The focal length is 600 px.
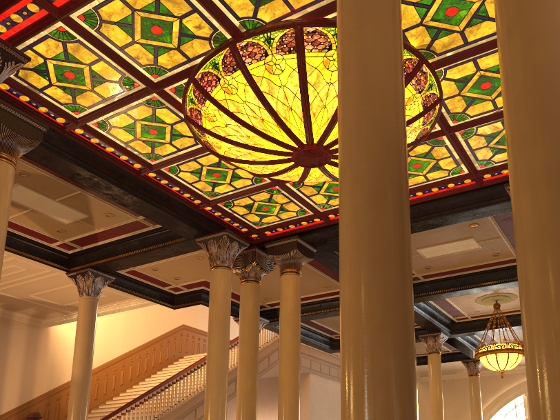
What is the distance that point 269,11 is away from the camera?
6.05 metres

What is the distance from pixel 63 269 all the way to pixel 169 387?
4449mm

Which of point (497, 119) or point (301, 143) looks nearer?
point (301, 143)

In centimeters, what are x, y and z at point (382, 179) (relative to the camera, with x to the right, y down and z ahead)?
(48, -14, 291)

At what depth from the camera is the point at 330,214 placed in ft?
32.5

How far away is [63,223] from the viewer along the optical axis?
405 inches

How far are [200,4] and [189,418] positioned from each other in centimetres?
1128

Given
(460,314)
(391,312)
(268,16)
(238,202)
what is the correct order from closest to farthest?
(391,312) < (268,16) < (238,202) < (460,314)

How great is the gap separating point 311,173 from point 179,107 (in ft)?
5.68

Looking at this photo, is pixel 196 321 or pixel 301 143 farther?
pixel 196 321

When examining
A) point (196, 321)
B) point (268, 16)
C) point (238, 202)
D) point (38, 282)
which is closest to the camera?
point (268, 16)

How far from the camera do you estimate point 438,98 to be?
6.99 m

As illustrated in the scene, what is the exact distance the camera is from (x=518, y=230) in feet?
8.16

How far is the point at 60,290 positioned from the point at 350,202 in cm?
1244

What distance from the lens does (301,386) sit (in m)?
20.3

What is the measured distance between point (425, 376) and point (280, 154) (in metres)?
19.7

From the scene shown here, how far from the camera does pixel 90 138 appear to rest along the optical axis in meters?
7.98

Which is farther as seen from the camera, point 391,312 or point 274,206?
point 274,206

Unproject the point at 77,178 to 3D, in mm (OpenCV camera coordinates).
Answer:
(-2706, -388, 8329)

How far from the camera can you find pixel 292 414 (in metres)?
8.95

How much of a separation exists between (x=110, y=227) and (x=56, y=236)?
113 centimetres

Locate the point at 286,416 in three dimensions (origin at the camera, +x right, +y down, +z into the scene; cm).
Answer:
(13, 318, 893)

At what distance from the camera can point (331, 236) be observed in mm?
10226
